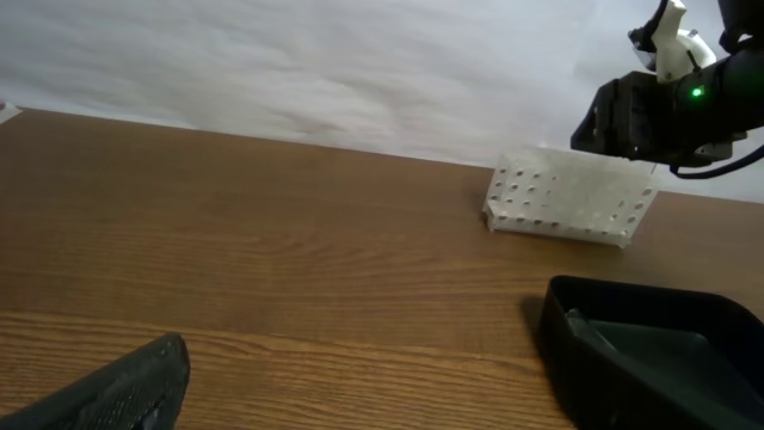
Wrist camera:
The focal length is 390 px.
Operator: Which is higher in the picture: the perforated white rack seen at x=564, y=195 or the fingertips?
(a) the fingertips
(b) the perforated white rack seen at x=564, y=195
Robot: b
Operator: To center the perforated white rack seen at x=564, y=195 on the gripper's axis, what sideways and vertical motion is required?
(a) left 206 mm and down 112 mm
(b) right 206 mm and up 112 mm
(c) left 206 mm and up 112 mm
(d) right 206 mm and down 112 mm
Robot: d
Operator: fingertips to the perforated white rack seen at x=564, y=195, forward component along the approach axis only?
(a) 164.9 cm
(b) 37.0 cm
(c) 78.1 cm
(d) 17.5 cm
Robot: b
